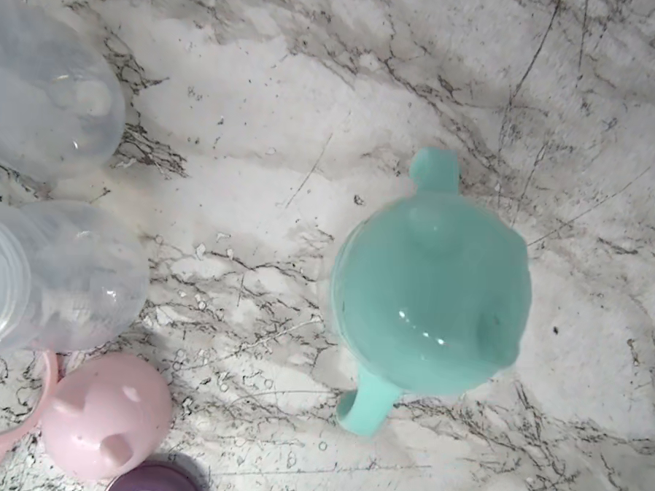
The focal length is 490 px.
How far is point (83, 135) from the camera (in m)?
0.268
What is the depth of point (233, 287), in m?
0.318
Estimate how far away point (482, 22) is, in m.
0.325
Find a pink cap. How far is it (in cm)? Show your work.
Position in the image: (104, 427)
Edges: (73, 371), (139, 463)
Size in pixels = sqrt((139 - 73)^2 + (463 - 371)^2) = 113 px
Actual size: about 6.1 cm
Distance from the camera = focal length * actual size / size in pixels = 490 * 6.1 / 113 = 26.5 cm
